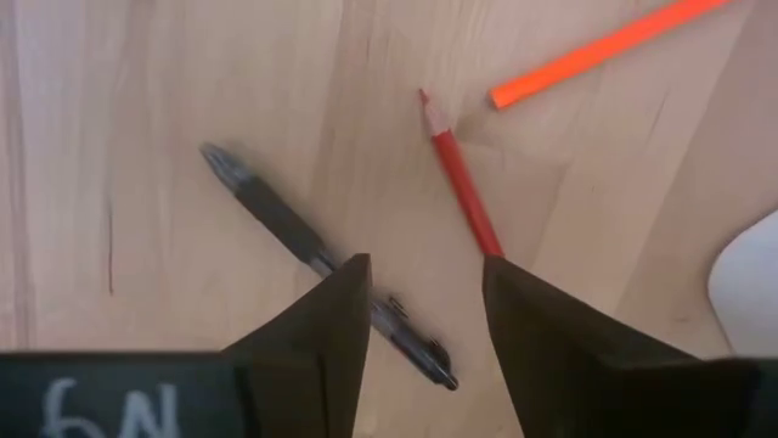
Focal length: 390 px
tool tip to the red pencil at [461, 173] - 5.0 cm
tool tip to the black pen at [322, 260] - 5.0 cm
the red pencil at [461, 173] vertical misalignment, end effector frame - up: 2.1 cm
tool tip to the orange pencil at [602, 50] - 10.2 cm
